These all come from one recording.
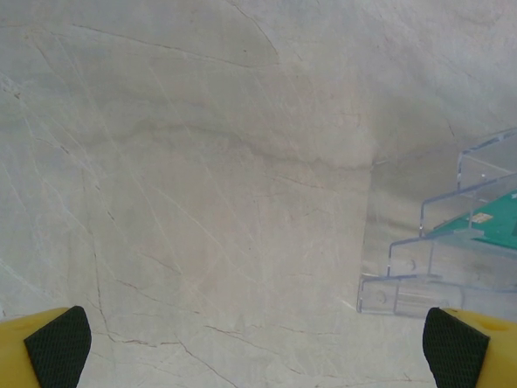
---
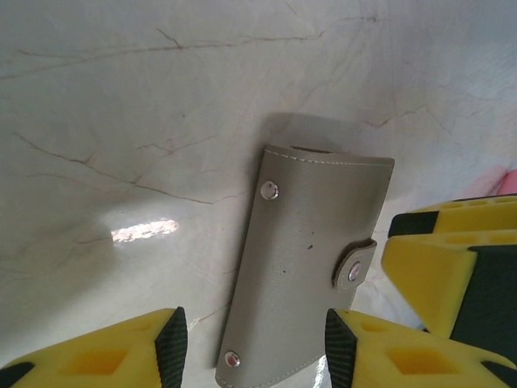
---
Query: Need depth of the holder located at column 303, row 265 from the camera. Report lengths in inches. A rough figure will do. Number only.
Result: 5
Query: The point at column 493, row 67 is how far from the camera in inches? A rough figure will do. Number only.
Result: 11
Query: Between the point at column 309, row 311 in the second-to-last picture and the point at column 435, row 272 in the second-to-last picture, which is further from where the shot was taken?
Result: point at column 435, row 272 in the second-to-last picture
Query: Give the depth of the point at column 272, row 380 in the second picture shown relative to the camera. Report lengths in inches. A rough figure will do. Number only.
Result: 6
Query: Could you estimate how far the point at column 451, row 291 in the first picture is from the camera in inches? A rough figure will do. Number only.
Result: 10
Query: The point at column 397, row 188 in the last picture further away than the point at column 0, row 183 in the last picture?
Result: yes
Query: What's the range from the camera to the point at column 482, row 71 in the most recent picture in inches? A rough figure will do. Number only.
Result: 10
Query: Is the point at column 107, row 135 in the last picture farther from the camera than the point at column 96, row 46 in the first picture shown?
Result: no
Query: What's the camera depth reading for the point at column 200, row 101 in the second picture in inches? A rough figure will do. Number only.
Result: 4
